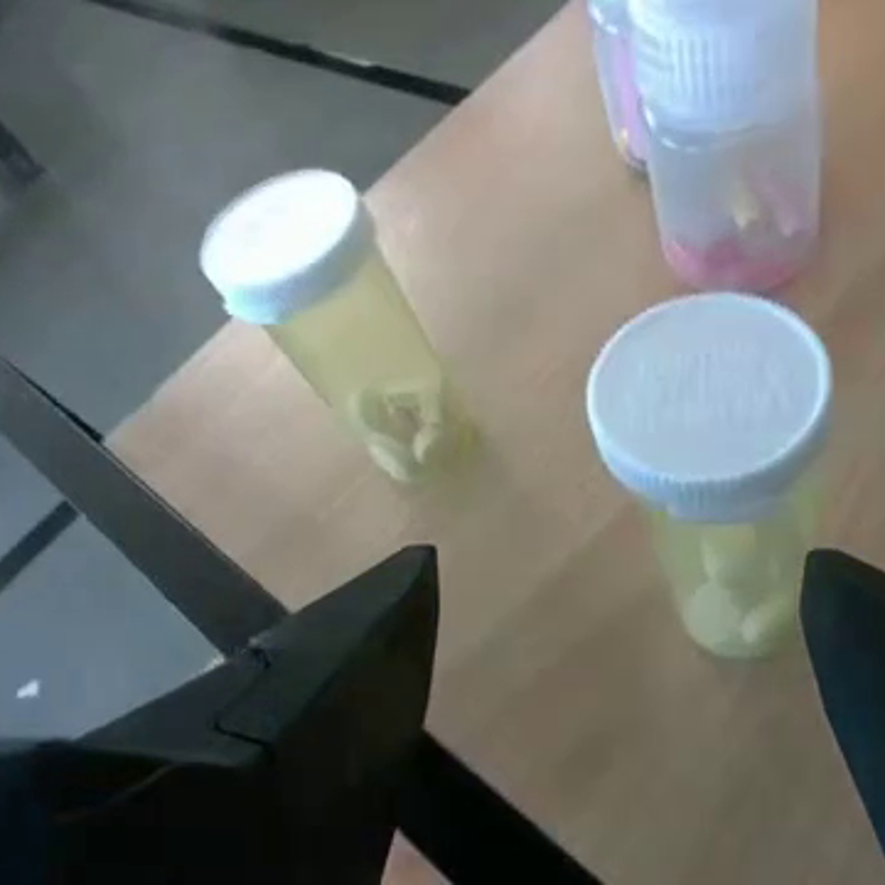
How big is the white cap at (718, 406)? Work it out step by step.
Real size ≈ 2.6 cm
Edges: (588, 406), (827, 406)
Size in the image = 827 − 588 = 239 px
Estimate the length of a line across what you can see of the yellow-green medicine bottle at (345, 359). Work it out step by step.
Real size ≈ 6.3 cm
Edges: (257, 185), (405, 479)
Size in the image = √((405 − 257)² + (479 − 185)²) = 329 px
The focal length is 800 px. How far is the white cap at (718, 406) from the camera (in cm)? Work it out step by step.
Distance = focal length × real size ÷ size in the image = 800 × 2.6 ÷ 239 = 8.7 cm
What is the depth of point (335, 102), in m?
2.224
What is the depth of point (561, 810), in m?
0.126
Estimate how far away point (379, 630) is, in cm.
7.9
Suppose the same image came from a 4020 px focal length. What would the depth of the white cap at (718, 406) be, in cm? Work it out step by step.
Distance = focal length × real size ÷ size in the image = 4020 × 2.6 ÷ 239 = 43.7 cm
